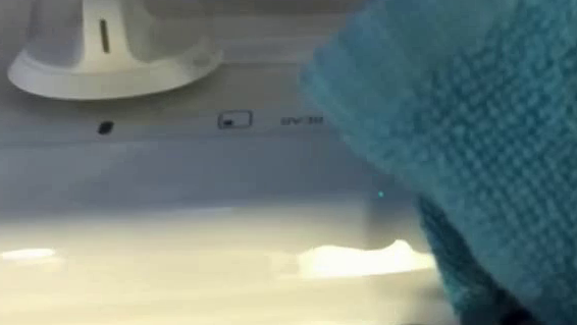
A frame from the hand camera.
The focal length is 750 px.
farther target (the spot at pixel column 534, row 116, the spot at pixel column 411, row 252) = spot at pixel column 411, row 252
farther target (the spot at pixel column 428, row 294, the spot at pixel column 492, row 53) = spot at pixel column 428, row 294
estimated depth of the spot at pixel column 374, row 190 (cm) = 16.5
distance camera to the spot at pixel column 226, row 192 (cm) = 17.0
the spot at pixel column 534, row 116 to the spot at pixel column 374, row 190 dist (cm) = 4.6
depth of the spot at pixel column 91, row 176 (cm) = 18.0
